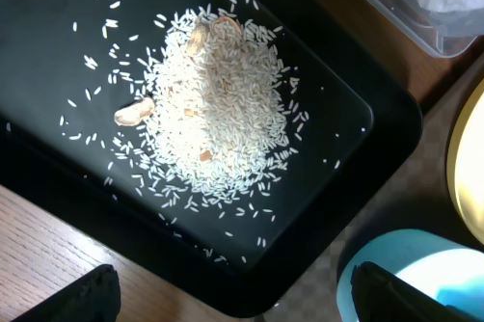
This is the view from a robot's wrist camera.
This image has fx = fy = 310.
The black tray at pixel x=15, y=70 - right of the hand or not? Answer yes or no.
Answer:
no
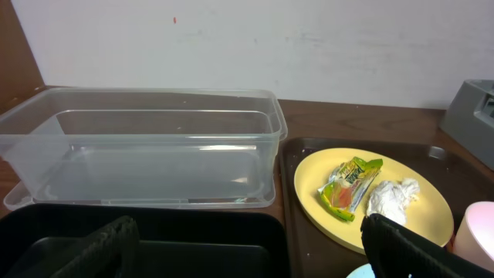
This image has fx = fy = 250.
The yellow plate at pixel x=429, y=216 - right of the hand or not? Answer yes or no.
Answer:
yes
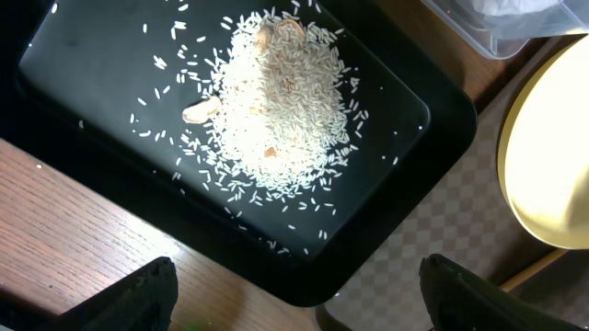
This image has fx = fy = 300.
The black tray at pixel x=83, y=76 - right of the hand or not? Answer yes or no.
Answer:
no
